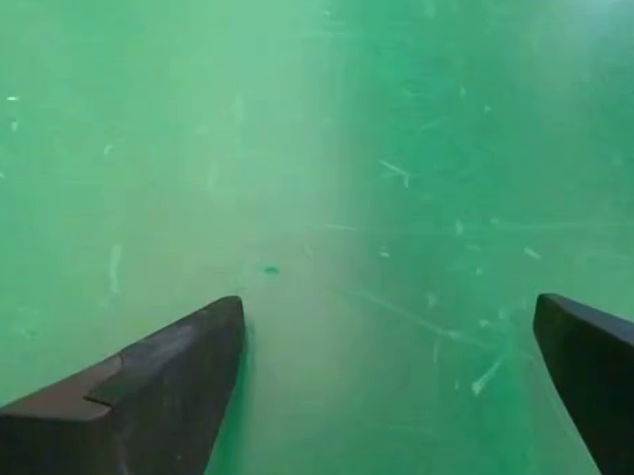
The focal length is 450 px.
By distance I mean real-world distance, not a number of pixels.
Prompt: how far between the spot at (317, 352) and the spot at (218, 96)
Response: Roughly 3.6 inches

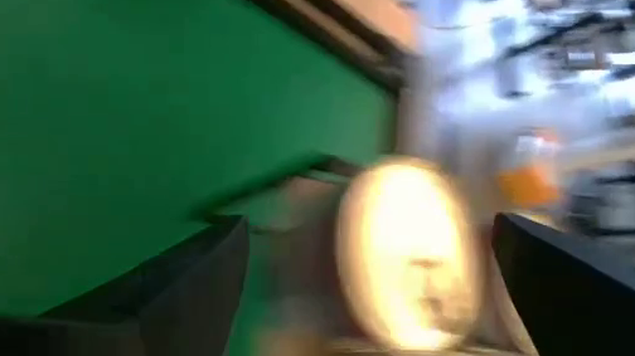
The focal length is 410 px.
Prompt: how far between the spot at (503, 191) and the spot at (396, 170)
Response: Roughly 100.3 inches

